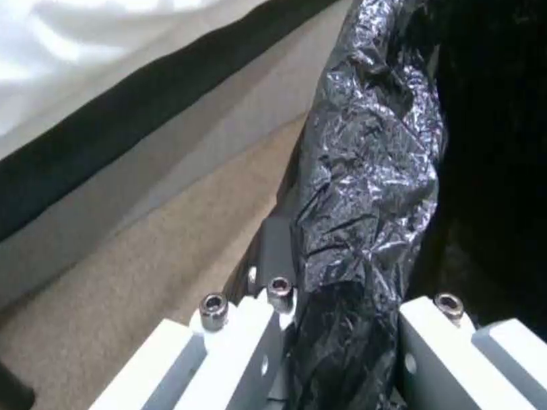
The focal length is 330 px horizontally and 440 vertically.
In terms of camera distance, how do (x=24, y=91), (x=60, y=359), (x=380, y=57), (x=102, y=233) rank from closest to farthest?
1. (x=380, y=57)
2. (x=24, y=91)
3. (x=60, y=359)
4. (x=102, y=233)

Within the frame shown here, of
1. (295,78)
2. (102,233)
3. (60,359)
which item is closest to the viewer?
(60,359)

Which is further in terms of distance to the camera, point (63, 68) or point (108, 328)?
point (108, 328)

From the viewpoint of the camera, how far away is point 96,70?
0.24m

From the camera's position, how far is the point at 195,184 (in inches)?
22.98

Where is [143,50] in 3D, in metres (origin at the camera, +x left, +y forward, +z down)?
(0.106, 0.269, -0.094)

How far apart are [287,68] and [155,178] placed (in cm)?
27.0

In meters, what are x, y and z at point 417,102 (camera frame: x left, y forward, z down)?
(-0.057, 0.128, -0.030)

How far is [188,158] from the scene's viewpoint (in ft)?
1.79

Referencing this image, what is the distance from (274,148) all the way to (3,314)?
1.502 ft

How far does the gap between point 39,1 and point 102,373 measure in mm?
342

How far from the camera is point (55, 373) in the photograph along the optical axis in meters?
0.41

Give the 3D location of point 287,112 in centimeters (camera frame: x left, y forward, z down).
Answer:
(-3.0, 66.4, -13.9)

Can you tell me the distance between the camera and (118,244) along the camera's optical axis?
0.51 metres

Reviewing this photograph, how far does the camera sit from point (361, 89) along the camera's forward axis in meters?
0.12

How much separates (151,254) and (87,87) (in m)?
0.29

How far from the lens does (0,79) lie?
0.19 meters

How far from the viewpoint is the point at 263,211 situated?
22.71 inches

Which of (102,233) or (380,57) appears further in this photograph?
(102,233)

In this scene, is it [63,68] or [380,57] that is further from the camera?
[63,68]

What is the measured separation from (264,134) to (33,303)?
42.0cm

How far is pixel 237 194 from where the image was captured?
0.58 m

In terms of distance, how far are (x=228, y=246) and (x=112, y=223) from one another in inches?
6.91
